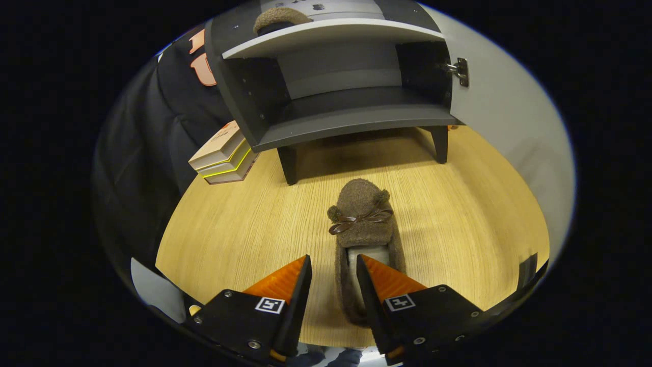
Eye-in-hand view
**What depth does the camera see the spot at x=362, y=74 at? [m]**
The spot at x=362, y=74 sits about 0.099 m away.

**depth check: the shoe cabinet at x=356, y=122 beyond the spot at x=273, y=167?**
no

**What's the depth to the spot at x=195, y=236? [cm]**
7.9 cm.

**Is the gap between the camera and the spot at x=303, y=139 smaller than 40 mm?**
no

